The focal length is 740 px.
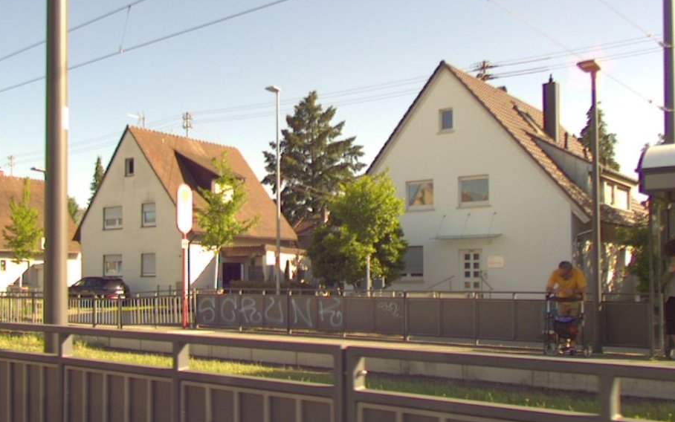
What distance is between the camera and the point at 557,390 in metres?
10.1

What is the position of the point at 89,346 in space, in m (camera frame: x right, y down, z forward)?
(-5.33, 2.84, 15.28)

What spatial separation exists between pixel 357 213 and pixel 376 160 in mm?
9476

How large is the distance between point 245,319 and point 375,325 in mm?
3463

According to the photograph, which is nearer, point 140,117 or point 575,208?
point 575,208

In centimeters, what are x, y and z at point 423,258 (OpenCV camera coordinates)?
(334, 186, 3061)

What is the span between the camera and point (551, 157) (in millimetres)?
30505

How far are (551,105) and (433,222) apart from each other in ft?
28.5

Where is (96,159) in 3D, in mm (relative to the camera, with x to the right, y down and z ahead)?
(-25281, -5353, 75546)

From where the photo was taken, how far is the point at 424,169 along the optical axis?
101 feet

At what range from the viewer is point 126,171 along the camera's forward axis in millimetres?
40862

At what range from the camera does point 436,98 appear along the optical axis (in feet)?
101

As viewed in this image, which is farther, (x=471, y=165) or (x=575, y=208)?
(x=471, y=165)

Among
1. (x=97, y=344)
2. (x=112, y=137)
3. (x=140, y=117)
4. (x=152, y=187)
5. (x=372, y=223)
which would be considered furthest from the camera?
(x=112, y=137)

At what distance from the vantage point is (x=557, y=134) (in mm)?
34942

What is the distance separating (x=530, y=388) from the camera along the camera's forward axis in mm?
10223

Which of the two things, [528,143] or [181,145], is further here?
[181,145]

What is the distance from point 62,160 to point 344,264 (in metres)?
24.1

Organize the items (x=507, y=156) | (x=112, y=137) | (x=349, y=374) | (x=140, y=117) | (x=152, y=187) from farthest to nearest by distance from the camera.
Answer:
1. (x=112, y=137)
2. (x=140, y=117)
3. (x=152, y=187)
4. (x=507, y=156)
5. (x=349, y=374)

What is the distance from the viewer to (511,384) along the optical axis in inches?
414

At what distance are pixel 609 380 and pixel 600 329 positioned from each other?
9.03ft

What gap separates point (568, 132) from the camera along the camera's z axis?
40512 millimetres

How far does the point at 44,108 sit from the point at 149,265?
1462 inches
